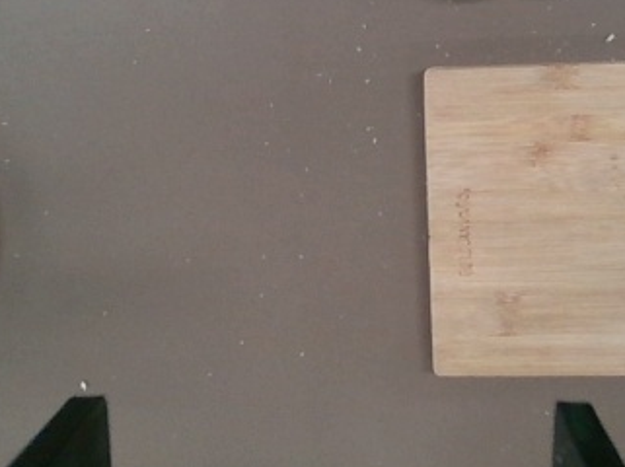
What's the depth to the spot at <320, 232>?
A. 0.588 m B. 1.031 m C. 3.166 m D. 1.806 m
A
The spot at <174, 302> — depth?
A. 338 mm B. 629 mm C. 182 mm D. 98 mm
B
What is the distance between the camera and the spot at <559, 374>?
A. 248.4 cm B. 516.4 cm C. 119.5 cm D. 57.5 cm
D
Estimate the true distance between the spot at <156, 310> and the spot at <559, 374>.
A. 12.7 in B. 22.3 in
A
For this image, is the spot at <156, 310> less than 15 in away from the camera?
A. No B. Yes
A
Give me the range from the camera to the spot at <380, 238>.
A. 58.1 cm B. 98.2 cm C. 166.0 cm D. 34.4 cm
A
